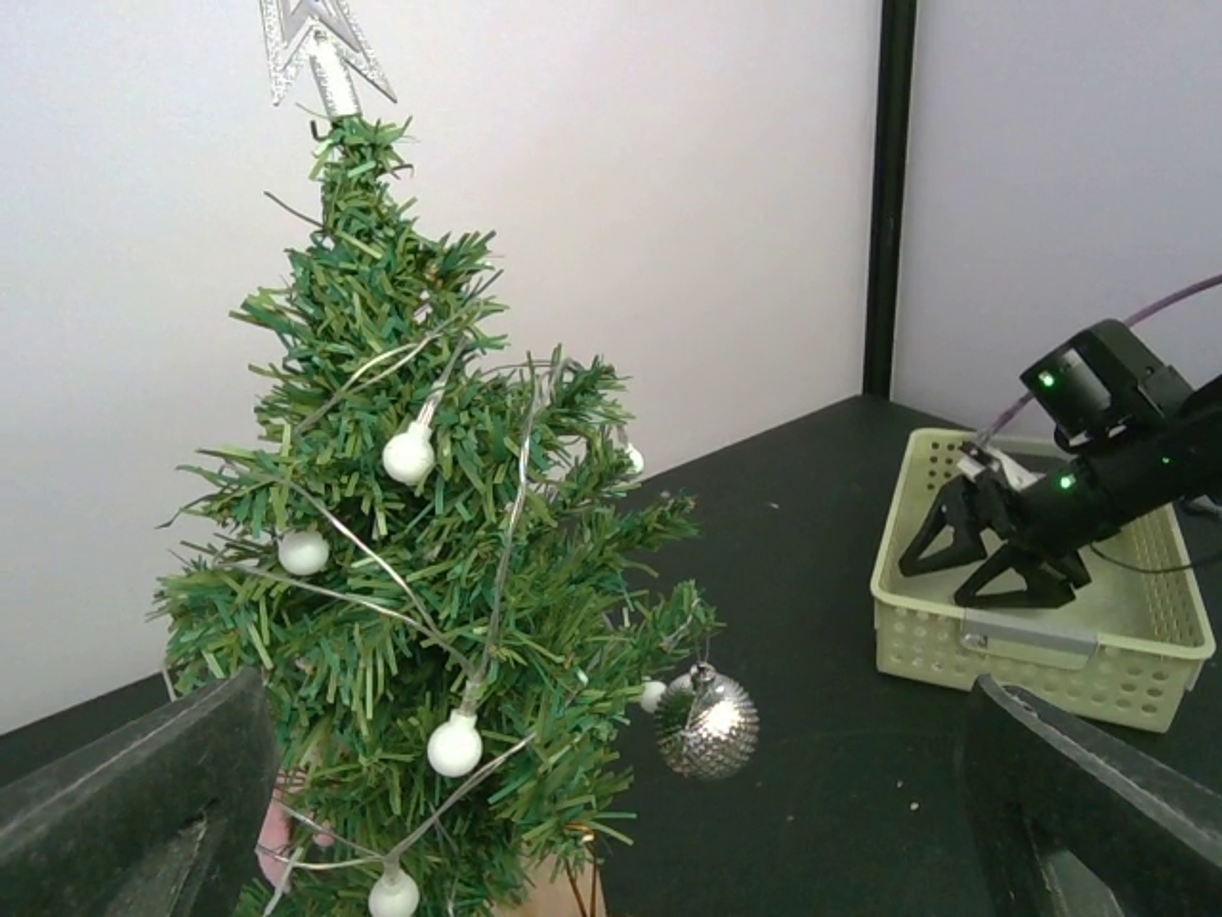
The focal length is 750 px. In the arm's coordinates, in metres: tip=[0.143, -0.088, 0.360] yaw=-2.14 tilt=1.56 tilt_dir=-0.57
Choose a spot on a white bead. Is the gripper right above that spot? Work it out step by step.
White bead: pixel (302, 553)
Going straight down, the gripper lands: below the image
Error right in the image ≈ -0.103 m
Error up in the image ≈ 0.124 m
Image right, in the arm's axes = (cos(yaw), sin(yaw)) = (cos(-2.14), sin(-2.14)) = (-0.539, -0.842)
Image up, in the arm's axes = (-sin(yaw), cos(yaw)) = (0.842, -0.539)
Move = error right * image right + error up * image up = -0.103 * (-0.539, -0.842) + 0.124 * (0.842, -0.539) = (0.160, 0.020) m
Target = tip + move = (0.143, -0.088) + (0.160, 0.020) = (0.303, -0.068) m
Distance to move = sqrt(0.160^2 + 0.020^2) = 0.161 m
Lined up (within 0.02 m)? 0.161 >= 0.02, so no
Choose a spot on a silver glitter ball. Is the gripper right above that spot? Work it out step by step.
Silver glitter ball: pixel (707, 717)
Going straight down, the gripper lands: below the image
Error right in the image ≈ 0.024 m
Error up in the image ≈ 0.171 m
Image right, in the arm's axes = (cos(yaw), sin(yaw)) = (cos(-2.14), sin(-2.14)) = (-0.539, -0.842)
Image up, in the arm's axes = (-sin(yaw), cos(yaw)) = (0.842, -0.539)
Move = error right * image right + error up * image up = 0.024 * (-0.539, -0.842) + 0.171 * (0.842, -0.539) = (0.131, -0.112) m
Target = tip + move = (0.143, -0.088) + (0.131, -0.112) = (0.274, -0.200) m
Distance to move = sqrt(0.131^2 + (-0.112)^2) = 0.172 m
Lined up (within 0.02 m)? 0.172 >= 0.02, so no
